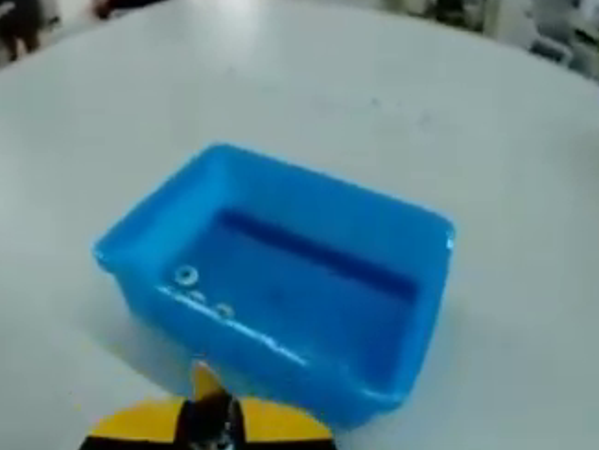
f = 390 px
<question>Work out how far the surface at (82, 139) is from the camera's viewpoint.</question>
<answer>That's 14.1 inches.</answer>
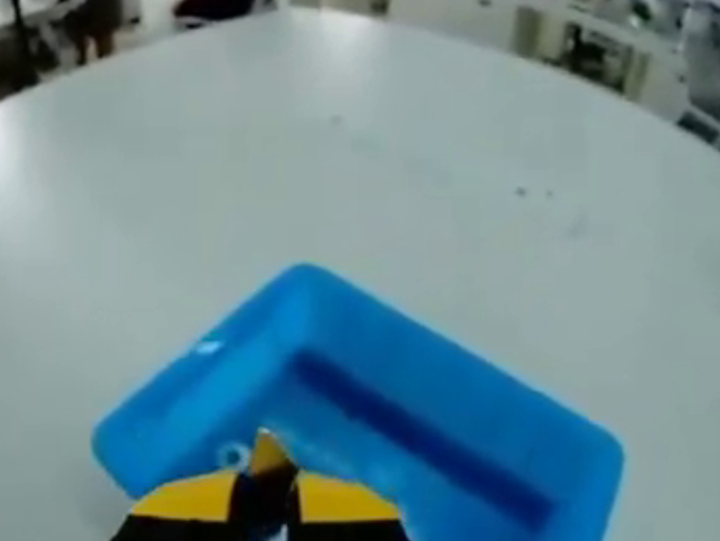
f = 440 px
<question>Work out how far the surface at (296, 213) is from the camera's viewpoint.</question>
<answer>That's 12.5 inches.</answer>
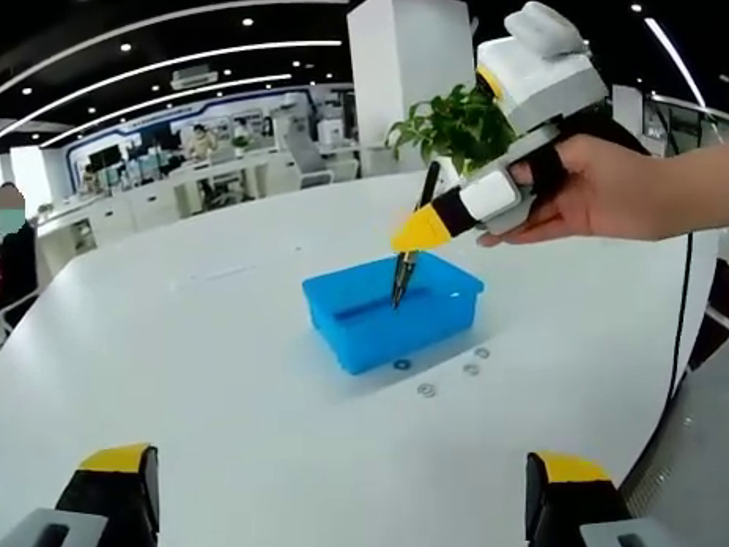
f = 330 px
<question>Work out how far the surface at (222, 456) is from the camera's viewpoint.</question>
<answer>That's 8.8 inches.</answer>
